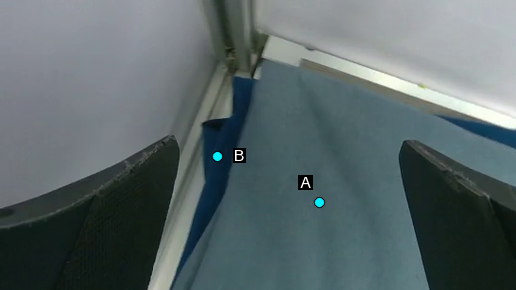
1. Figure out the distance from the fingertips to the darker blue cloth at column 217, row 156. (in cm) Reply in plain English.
10.0 cm from the fingertips.
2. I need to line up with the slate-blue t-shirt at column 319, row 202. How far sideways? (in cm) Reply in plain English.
Close to 1.5 cm to the right.
